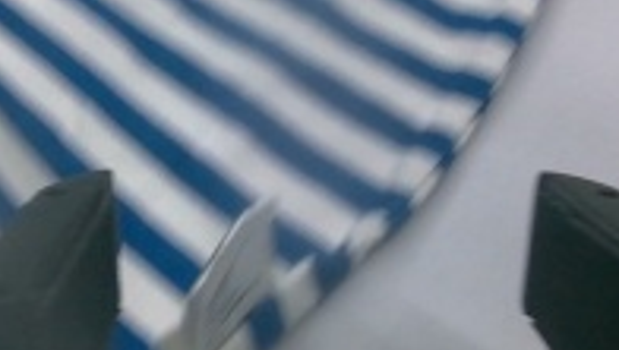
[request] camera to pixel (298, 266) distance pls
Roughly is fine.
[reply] It's 13 cm away.
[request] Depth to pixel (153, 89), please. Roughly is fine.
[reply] Estimated at 17 cm.
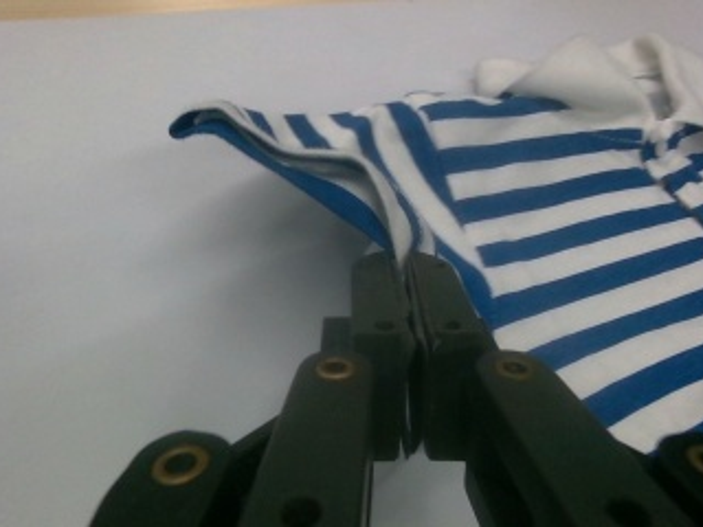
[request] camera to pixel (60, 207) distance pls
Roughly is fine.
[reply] It's 14 cm away.
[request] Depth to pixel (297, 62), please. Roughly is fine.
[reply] Estimated at 20 cm.
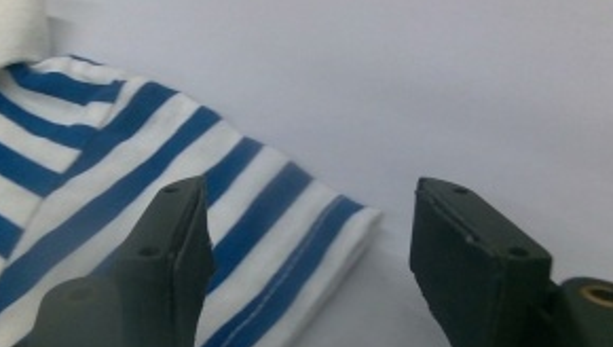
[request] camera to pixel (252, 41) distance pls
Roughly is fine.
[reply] It's 17 cm away.
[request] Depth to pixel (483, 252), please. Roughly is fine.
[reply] Estimated at 7 cm.
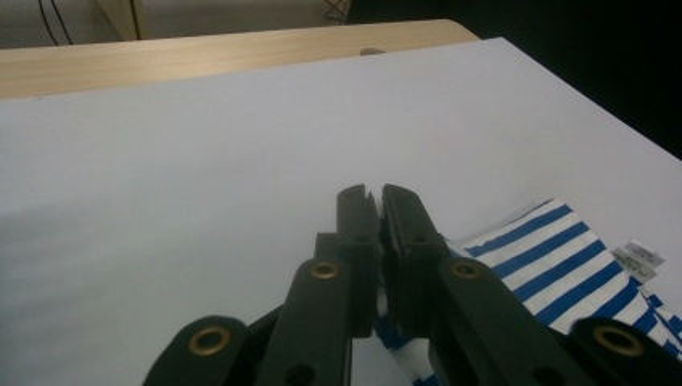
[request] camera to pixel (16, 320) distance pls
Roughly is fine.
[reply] It's 17 cm away.
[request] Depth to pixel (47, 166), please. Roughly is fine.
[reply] Estimated at 22 cm.
